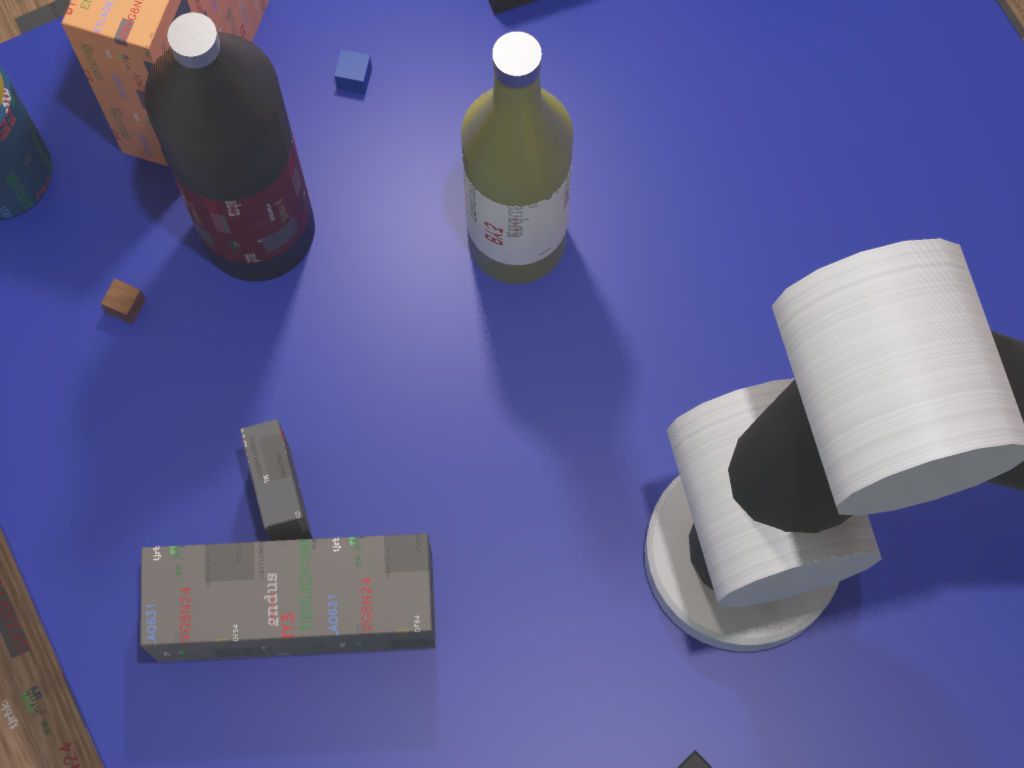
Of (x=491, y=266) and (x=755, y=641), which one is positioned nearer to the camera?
(x=755, y=641)

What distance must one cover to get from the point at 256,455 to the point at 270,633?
0.126 metres

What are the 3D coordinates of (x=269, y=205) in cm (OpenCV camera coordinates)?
(-17.0, -12.5, 132.7)

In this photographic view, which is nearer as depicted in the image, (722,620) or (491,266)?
(722,620)

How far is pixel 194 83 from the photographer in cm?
118.7

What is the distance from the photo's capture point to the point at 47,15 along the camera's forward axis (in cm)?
224.3

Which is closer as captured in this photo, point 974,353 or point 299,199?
point 974,353

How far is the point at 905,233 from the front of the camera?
57.36 inches

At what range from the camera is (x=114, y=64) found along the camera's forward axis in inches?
51.90

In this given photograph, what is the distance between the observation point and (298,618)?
129.7cm

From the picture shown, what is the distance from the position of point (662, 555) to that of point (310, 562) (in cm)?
24.9

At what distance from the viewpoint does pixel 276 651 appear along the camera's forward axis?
4.398 feet

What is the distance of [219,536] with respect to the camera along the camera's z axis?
1.386m

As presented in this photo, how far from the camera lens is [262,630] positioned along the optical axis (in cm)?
129.5

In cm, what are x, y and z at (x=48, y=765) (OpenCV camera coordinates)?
(-48.3, 39.8, 197.6)

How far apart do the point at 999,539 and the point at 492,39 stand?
0.551 m

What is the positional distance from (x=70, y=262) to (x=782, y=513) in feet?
2.033

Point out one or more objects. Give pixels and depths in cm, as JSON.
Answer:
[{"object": "box", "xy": [287, 597], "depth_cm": 130.1}, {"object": "block", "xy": [353, 72], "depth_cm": 147.4}]
